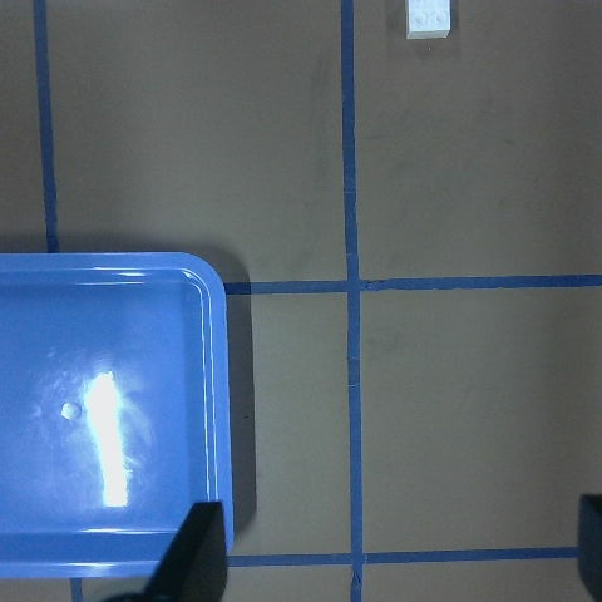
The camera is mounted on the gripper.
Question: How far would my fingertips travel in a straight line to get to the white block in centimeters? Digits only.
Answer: 39.1

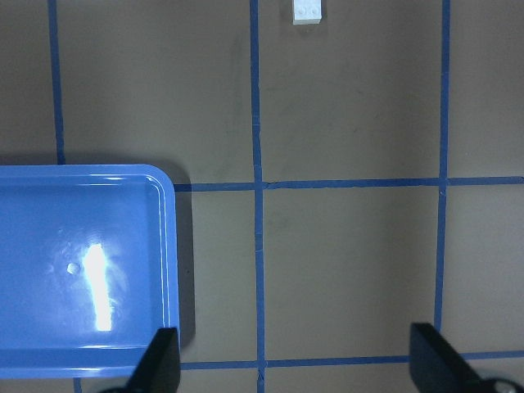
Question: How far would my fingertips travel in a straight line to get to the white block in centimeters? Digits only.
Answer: 39.3

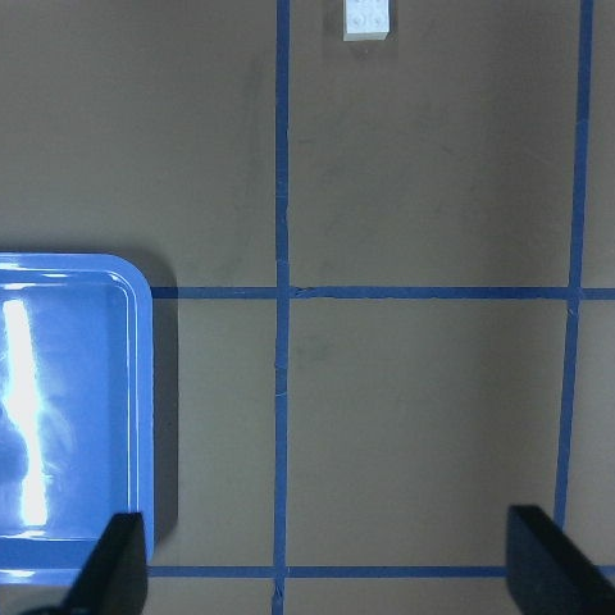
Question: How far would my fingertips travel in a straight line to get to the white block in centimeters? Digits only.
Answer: 39.4

